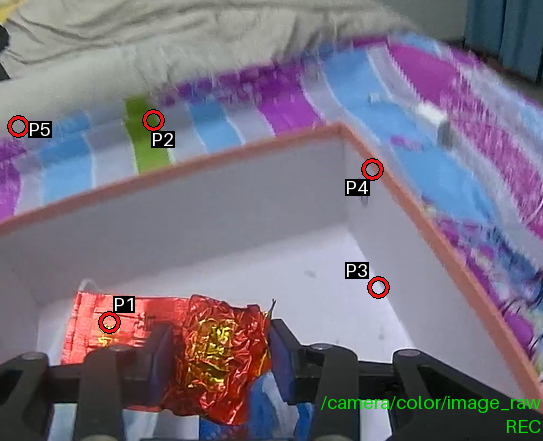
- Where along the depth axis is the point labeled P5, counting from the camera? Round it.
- 53 cm.
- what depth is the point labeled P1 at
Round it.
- 14 cm.
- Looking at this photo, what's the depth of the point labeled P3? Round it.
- 34 cm.
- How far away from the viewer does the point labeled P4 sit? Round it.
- 30 cm.
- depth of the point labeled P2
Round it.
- 53 cm.
